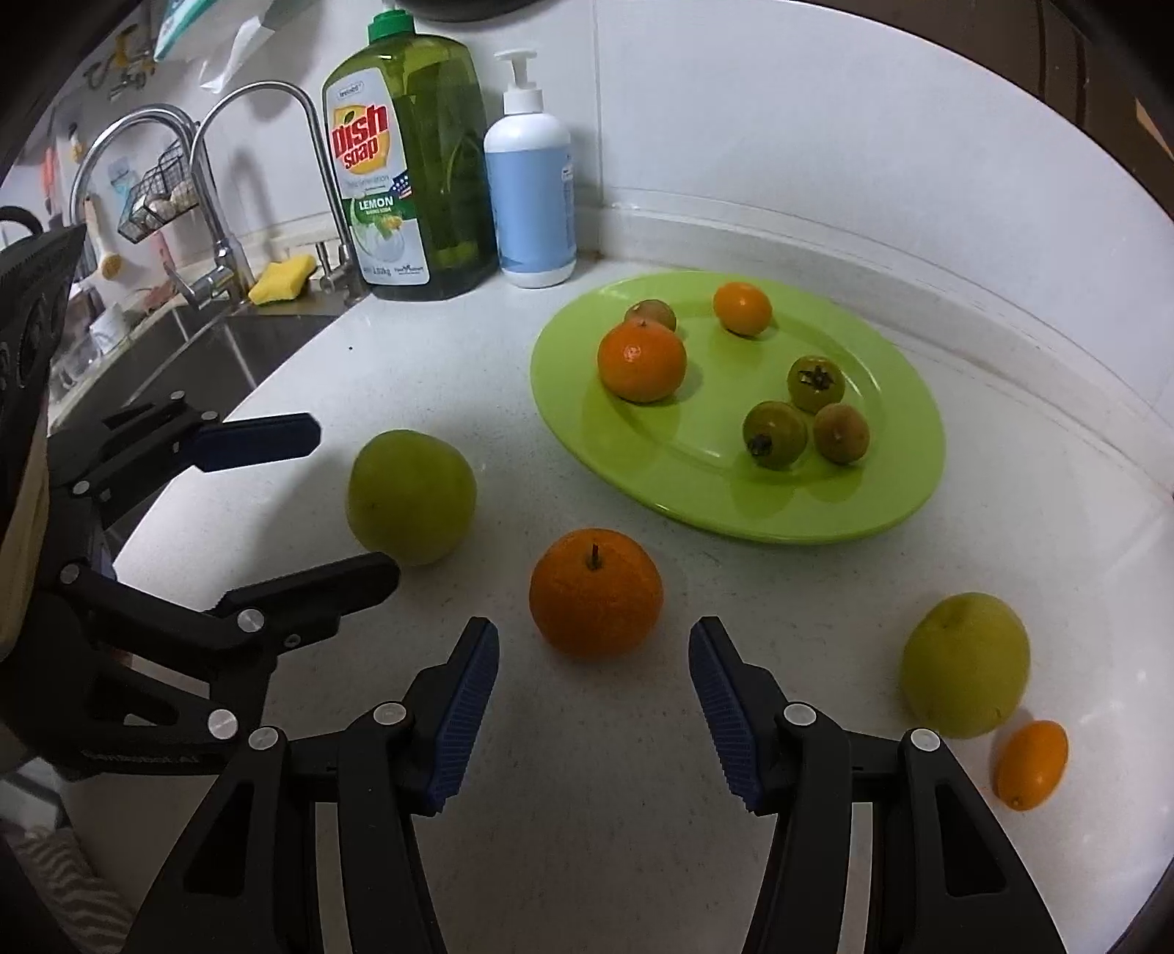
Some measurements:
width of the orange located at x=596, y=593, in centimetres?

4 cm

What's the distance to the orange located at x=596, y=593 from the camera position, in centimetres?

12 cm

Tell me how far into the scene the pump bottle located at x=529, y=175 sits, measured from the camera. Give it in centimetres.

24 cm

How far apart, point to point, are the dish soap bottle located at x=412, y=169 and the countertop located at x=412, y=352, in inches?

5 in

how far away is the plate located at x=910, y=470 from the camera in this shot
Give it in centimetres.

17 cm

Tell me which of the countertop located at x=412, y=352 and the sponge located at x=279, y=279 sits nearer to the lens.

the countertop

